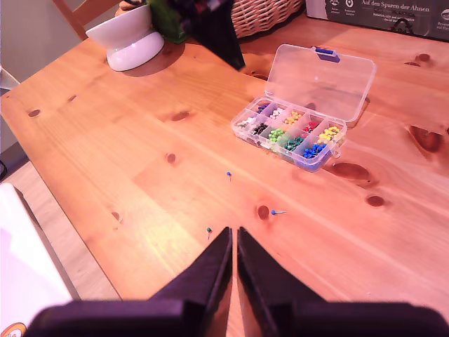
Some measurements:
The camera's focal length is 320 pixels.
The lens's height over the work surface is 0.26 meters.
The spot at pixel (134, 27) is 0.07 meters above the work surface.
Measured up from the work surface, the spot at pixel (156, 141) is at 0.00 meters.
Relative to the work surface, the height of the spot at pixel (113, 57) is 0.03 meters.
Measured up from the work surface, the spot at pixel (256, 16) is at 0.04 meters.
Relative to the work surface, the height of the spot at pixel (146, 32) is 0.04 meters.
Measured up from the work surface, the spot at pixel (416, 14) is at 0.03 meters.
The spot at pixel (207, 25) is 0.14 meters above the work surface.
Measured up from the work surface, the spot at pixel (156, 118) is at 0.00 meters.
